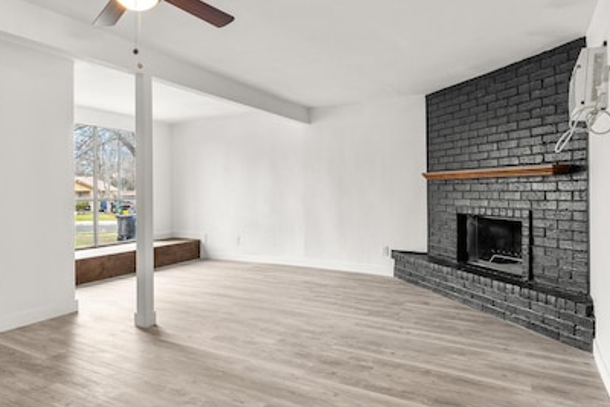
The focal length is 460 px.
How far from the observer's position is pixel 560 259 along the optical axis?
4107 mm

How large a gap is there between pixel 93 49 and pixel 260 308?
2.70 m

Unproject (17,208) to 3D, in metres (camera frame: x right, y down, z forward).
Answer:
(-2.35, 0.04, 3.44)

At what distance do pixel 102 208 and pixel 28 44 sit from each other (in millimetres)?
4383

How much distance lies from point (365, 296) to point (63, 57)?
3.68 metres

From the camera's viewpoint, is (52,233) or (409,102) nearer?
(52,233)

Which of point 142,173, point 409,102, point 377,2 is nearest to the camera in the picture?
point 377,2

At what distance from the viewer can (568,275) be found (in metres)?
4.04

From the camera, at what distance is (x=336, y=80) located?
516 centimetres

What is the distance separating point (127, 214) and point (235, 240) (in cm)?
183

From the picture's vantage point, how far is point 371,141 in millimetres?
6396

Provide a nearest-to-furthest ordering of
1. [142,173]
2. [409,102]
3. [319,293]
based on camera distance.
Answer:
[142,173] → [319,293] → [409,102]

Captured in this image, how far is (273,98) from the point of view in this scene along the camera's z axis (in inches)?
233

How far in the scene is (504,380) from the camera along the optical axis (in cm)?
289

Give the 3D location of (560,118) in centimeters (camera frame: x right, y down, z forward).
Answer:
(208, -72, 416)

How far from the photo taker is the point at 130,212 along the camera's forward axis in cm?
725

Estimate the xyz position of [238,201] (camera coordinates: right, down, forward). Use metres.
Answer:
(-1.11, -0.03, 7.41)

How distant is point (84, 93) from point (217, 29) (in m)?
3.00

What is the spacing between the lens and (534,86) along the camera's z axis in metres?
4.41

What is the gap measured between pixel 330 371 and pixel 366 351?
47cm

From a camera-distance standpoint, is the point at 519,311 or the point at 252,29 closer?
the point at 252,29

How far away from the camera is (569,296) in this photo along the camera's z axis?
372cm
